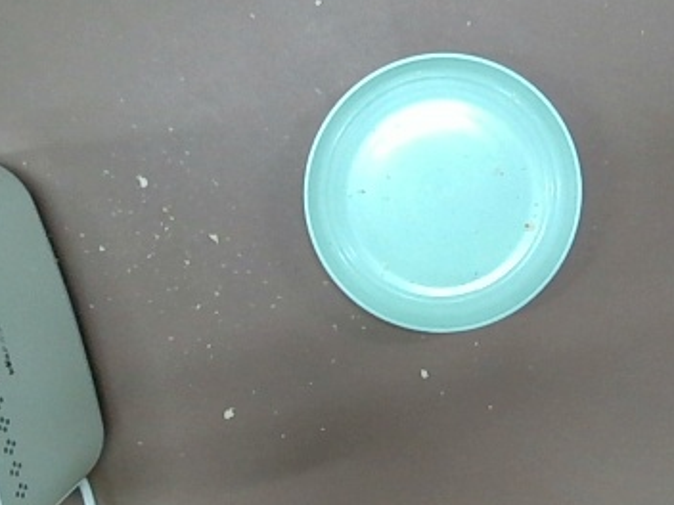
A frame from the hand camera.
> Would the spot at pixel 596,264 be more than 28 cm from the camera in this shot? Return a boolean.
true
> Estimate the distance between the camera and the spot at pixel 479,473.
57.1 cm
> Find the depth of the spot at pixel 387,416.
56.8 cm
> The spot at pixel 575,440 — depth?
56.5 cm
